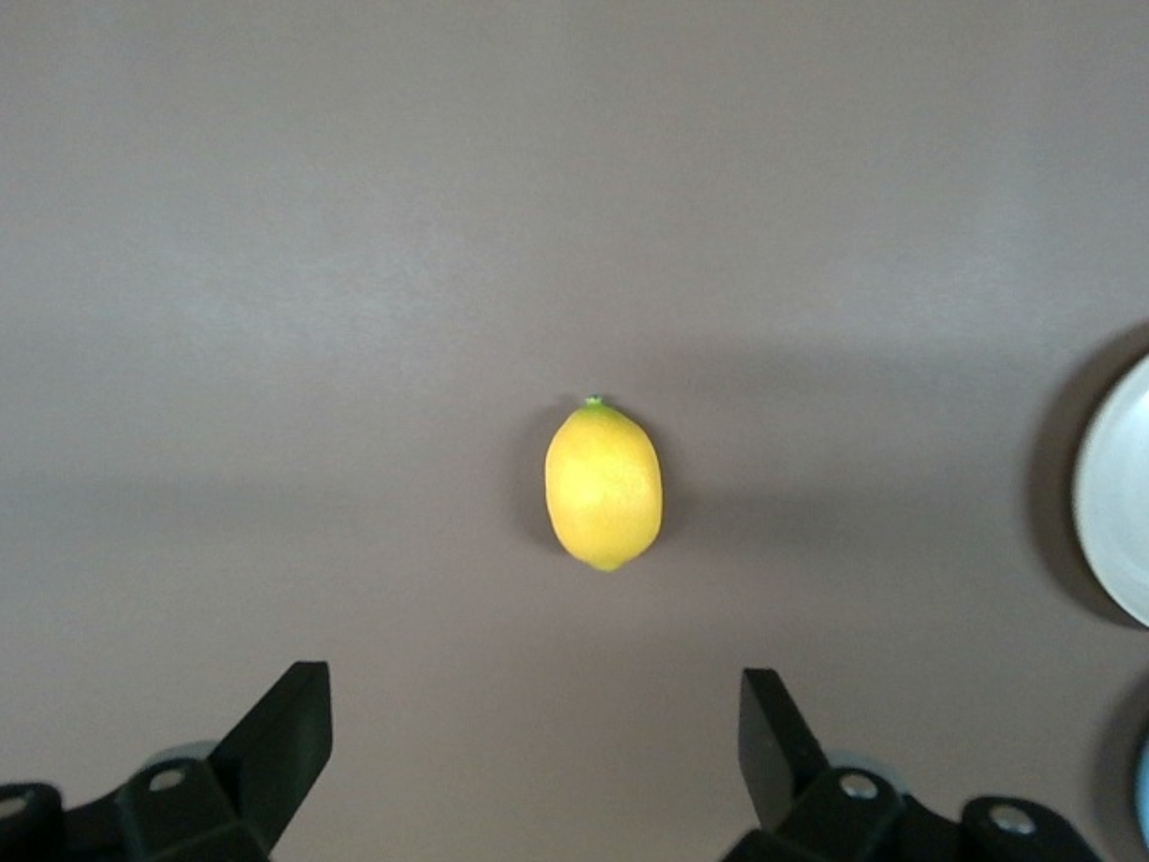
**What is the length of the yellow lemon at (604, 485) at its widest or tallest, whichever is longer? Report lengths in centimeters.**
9 cm.

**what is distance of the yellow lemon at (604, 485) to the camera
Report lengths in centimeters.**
35 cm.

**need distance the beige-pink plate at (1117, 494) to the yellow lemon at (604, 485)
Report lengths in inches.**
12 in.

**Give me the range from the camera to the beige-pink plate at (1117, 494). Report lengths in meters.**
0.41 m.

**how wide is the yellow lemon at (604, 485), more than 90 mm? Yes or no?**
No.

